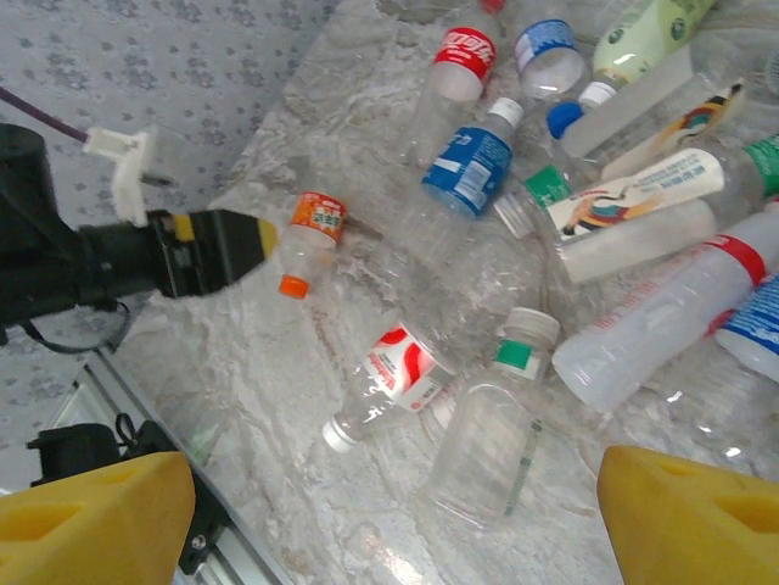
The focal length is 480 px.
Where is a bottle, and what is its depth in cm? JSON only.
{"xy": [670, 311], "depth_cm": 30.7}
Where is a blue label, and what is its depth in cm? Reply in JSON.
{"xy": [469, 171], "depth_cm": 43.2}
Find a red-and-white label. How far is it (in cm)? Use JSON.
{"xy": [466, 48], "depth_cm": 49.1}
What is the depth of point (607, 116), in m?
0.40
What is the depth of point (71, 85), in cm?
59.8
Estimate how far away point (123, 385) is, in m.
0.67
